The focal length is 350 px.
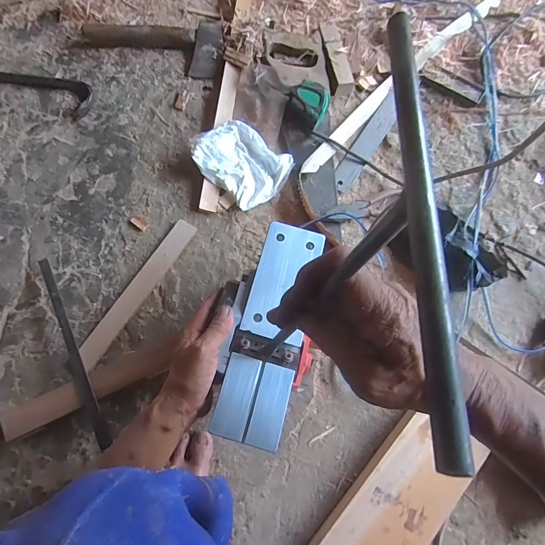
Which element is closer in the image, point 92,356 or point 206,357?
point 206,357

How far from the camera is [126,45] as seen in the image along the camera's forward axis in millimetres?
727

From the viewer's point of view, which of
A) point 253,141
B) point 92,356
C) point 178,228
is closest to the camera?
point 92,356

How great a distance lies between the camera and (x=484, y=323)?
2.013 feet

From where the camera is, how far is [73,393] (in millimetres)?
471

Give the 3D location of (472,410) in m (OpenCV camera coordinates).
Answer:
(0.118, 0.083, 0.215)

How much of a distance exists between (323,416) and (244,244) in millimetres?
311

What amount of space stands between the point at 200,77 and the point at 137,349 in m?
0.54

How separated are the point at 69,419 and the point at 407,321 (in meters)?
0.52

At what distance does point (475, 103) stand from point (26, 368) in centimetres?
95.2

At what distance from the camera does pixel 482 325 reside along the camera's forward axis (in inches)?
24.10

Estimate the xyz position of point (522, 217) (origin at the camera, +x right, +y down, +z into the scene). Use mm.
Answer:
(446, -93, 699)

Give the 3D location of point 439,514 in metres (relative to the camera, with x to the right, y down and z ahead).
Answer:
(0.229, 0.337, 0.479)

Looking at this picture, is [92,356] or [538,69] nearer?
[92,356]

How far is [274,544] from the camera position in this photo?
1.509 feet

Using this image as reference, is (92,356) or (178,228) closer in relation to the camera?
(92,356)

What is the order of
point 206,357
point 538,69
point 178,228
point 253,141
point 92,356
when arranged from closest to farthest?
point 206,357 → point 92,356 → point 178,228 → point 253,141 → point 538,69

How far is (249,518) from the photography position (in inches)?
18.32

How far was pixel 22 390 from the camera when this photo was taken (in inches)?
19.54

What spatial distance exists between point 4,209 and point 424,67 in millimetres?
834

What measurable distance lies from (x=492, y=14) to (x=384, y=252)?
58.5cm

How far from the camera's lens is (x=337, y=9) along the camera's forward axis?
0.80 m

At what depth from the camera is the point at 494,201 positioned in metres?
0.70
